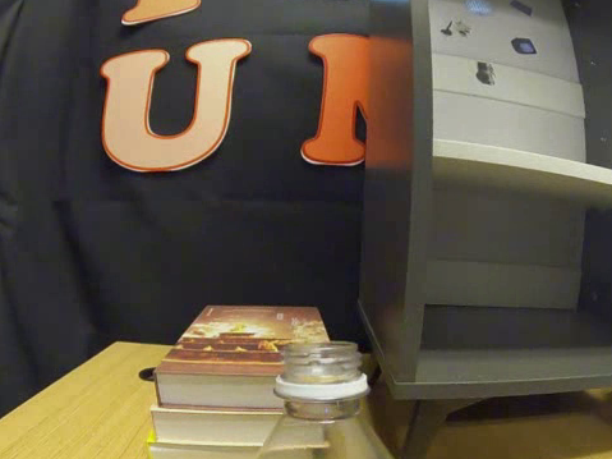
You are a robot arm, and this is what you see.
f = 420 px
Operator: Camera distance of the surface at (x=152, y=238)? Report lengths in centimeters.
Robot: 79.2
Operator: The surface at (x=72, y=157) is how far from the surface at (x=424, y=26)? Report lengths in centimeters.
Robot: 78.8
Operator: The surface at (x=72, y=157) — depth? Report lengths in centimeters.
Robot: 79.9
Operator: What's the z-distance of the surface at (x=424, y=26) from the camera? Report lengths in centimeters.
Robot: 30.6
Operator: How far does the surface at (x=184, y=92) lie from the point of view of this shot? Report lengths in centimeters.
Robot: 77.7
